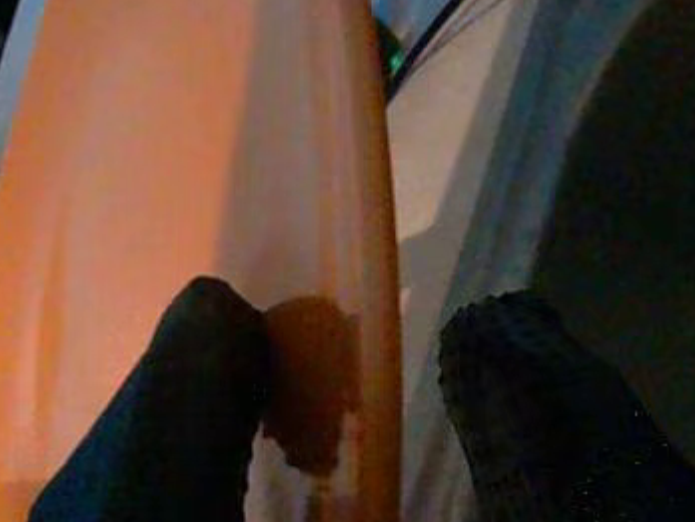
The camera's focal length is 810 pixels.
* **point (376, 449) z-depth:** 7.9 centimetres
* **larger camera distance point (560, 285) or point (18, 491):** point (560, 285)
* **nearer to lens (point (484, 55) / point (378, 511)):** point (378, 511)
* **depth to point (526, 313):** 9.7 centimetres
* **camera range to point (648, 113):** 28.6 centimetres
